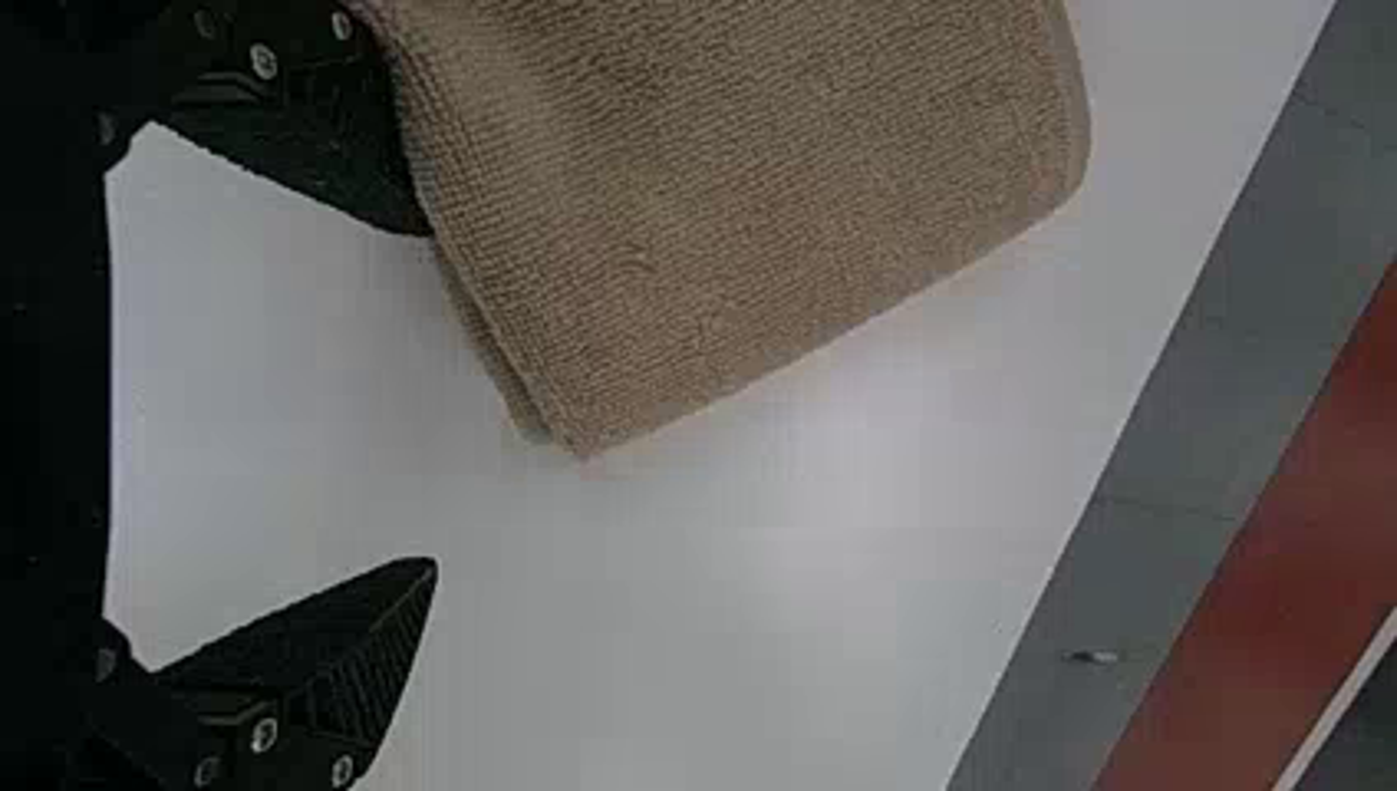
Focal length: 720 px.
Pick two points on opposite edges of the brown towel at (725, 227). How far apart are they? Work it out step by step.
Physical span ~ 16.4 cm
Opposite edges: (433, 227), (1026, 227)
Span in pixels = 1026 - 433 = 593 px
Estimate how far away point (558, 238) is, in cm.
17.4
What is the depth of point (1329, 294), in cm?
151.9
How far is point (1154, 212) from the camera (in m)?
0.272
